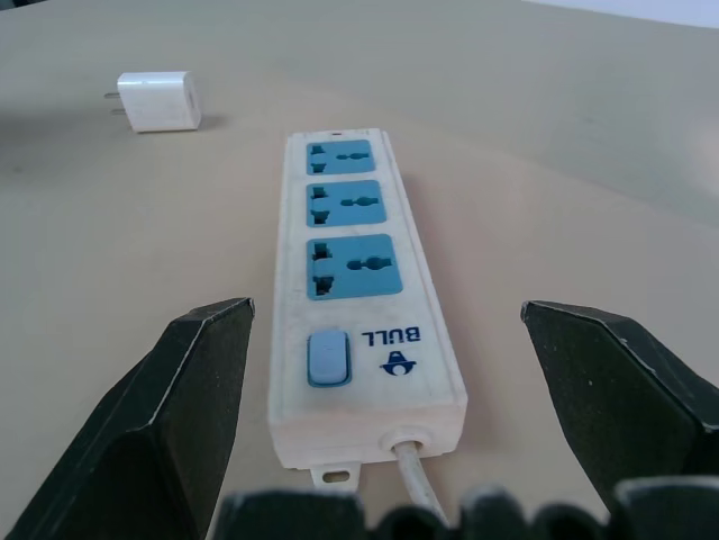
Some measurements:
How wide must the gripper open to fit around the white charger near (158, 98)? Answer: 4.8 centimetres
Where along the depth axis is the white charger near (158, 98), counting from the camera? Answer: 29.6 centimetres
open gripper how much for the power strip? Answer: 5.3 centimetres
